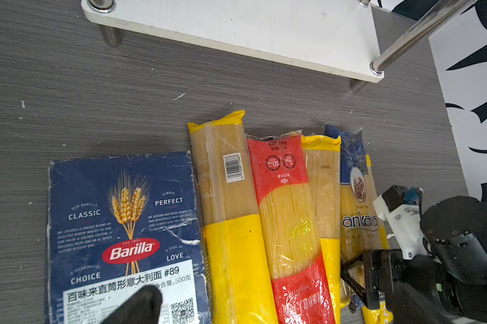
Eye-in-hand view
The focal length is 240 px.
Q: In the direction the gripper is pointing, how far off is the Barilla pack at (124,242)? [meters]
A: Something like 0.12 meters.
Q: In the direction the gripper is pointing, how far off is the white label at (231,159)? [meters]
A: Something like 0.24 meters.
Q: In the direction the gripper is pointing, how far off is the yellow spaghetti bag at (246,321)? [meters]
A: Something like 0.11 meters.
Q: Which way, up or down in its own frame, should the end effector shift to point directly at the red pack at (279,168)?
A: To aim directly at the red pack at (279,168), the end effector must shift, in its own frame, down.
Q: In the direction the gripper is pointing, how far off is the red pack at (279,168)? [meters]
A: Something like 0.25 meters.
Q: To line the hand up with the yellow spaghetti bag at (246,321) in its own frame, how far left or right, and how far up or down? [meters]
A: It's 0.03 meters left and 0.19 meters down.
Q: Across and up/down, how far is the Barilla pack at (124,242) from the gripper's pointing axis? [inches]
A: Go 6 inches left and 4 inches down.
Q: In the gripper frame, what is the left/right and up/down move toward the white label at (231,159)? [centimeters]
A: The gripper should go 5 centimeters left and 6 centimeters down.
